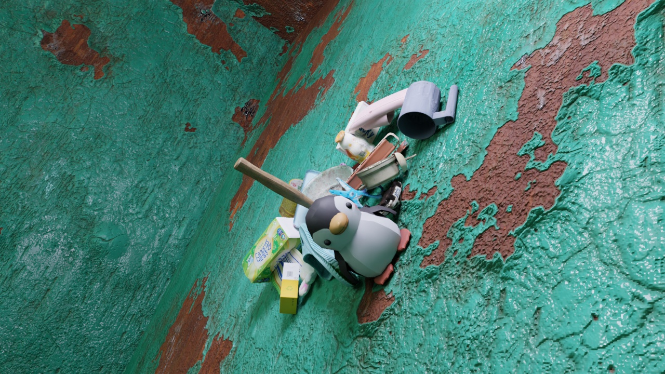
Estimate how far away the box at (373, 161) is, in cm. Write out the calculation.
Opposite edges: (398, 137), (354, 188)
True size ≈ 15.9 cm
Size in pixels = √((398 - 354)² + (188 - 137)²) = 67 px
Focal length ≈ 480 px
Depth = focal length · true size / size in pixels = 480 · 15.9 / 67 = 113.9 cm
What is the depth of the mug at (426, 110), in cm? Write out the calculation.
Opposite edges: (400, 111), (455, 111)
True size ≈ 12.1 cm
Size in pixels = 455 - 400 = 55 px
Depth = focal length · true size / size in pixels = 480 · 12.1 / 55 = 105.6 cm
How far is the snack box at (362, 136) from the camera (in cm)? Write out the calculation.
Opposite edges: (368, 104), (337, 149)
True size ≈ 14.9 cm
Size in pixels = √((368 - 337)² + (149 - 104)²) = 55 px
Depth = focal length · true size / size in pixels = 480 · 14.9 / 55 = 130.0 cm
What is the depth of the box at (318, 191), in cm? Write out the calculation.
Opposite edges: (351, 167), (294, 226)
True size ≈ 22.6 cm
Size in pixels = √((351 - 294)² + (226 - 167)²) = 82 px
Depth = focal length · true size / size in pixels = 480 · 22.6 / 82 = 132.3 cm
